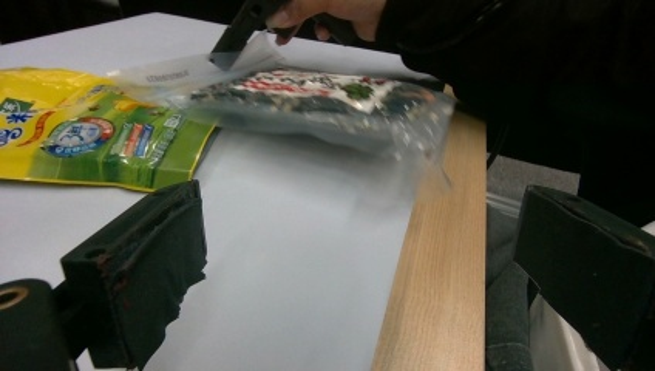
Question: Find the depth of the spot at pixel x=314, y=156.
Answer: 259 mm.

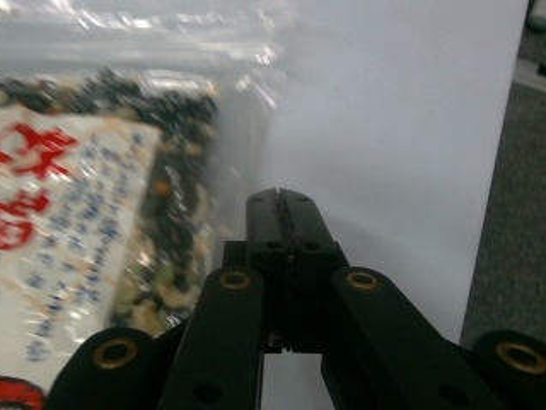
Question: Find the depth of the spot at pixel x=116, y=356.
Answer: 57 mm.

